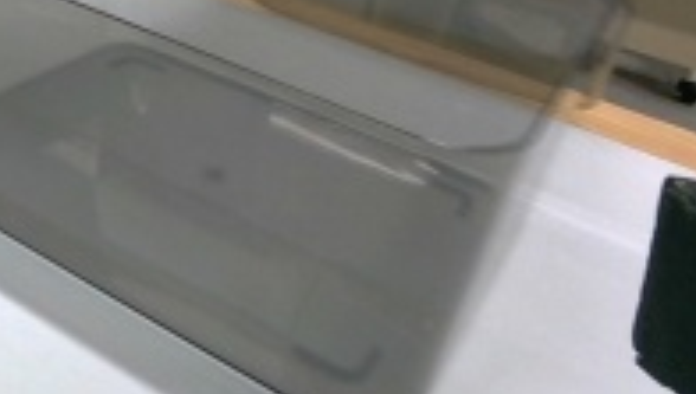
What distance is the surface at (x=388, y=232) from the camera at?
187 millimeters
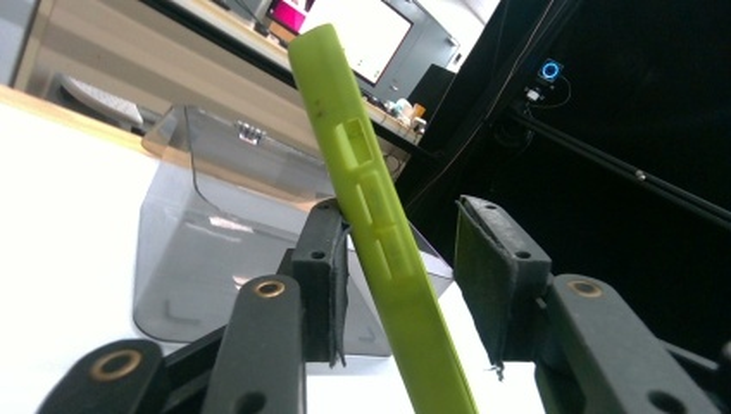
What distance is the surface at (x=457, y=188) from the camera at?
1621 millimeters
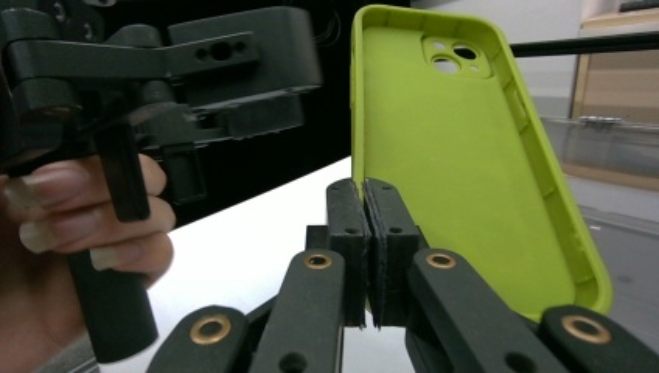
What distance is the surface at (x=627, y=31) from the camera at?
1064 millimeters
